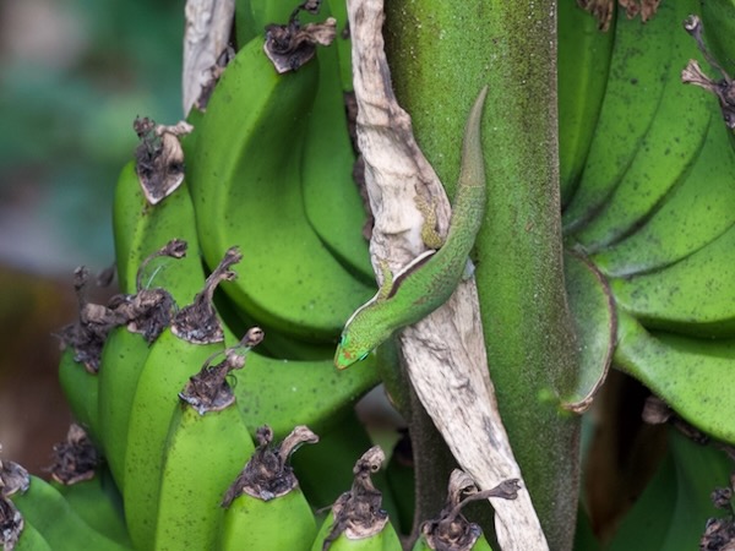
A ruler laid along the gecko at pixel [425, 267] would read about 0.12m.
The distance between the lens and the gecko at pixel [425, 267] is 0.72m.
